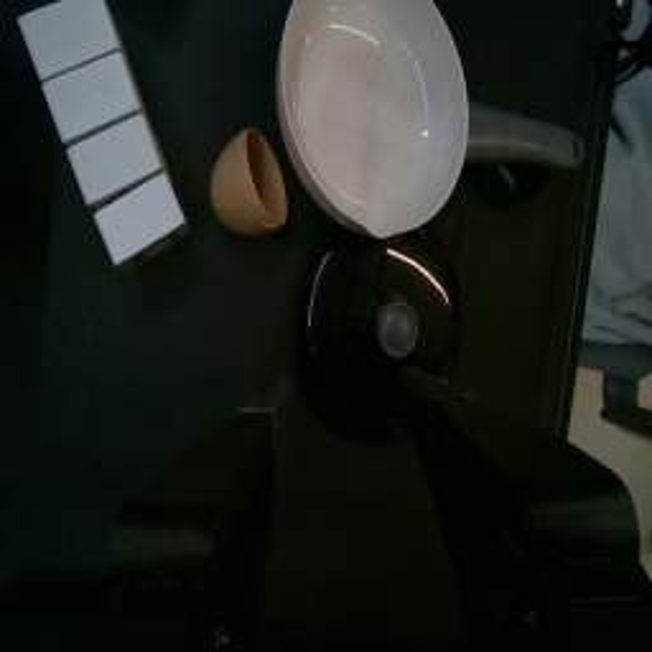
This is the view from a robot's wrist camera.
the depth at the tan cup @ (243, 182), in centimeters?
18.6 centimeters

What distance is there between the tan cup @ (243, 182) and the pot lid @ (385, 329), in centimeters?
9.6 centimeters

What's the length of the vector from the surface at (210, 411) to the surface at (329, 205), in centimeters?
11.3 centimeters

